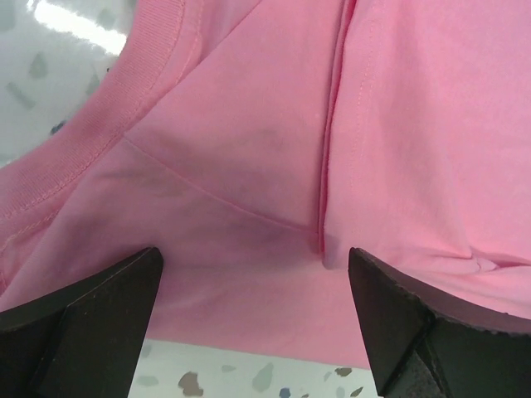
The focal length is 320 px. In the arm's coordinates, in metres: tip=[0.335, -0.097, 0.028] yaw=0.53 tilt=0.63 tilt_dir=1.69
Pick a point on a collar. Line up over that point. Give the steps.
Collar: pixel (142, 75)
Going straight down, the gripper lands at: (247, 244)
Offset right in the picture ≈ -0.041 m
Offset up in the picture ≈ 0.078 m
Picture right, in the arm's axes = (cos(yaw), sin(yaw)) = (cos(0.53), sin(0.53)) = (0.863, 0.506)
Picture up, in the arm's axes = (-sin(yaw), cos(yaw)) = (-0.506, 0.863)
Move = offset right × picture right + offset up × picture up = -0.041 × (0.863, 0.506) + 0.078 × (-0.506, 0.863) = (-0.075, 0.047) m
New position = tip + move = (0.335, -0.097) + (-0.075, 0.047) = (0.260, -0.050) m
Distance to move = √((-0.075)² + 0.047²) = 0.089 m
Lined up to begin with (within 0.02 m)? 0.089 ≥ 0.02, so no
